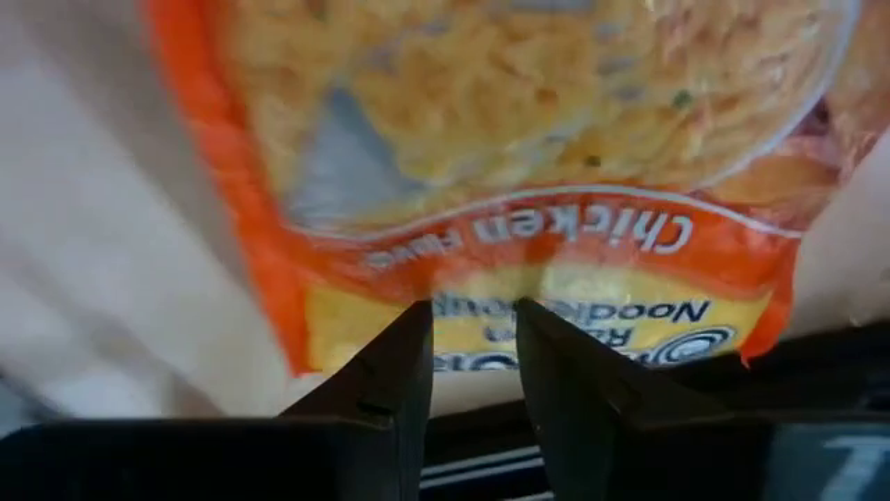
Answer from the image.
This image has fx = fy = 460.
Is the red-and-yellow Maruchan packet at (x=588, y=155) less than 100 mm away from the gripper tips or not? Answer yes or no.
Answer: Yes
